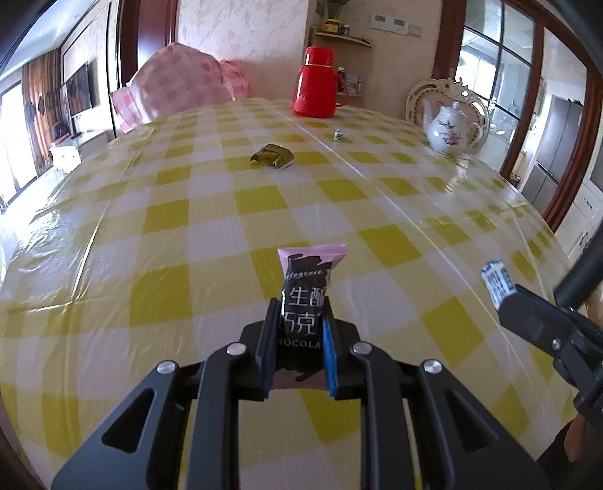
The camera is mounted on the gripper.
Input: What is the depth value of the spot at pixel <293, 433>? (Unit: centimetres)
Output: 10.4cm
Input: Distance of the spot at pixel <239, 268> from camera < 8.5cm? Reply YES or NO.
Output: NO
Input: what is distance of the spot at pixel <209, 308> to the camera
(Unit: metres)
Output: 0.160m
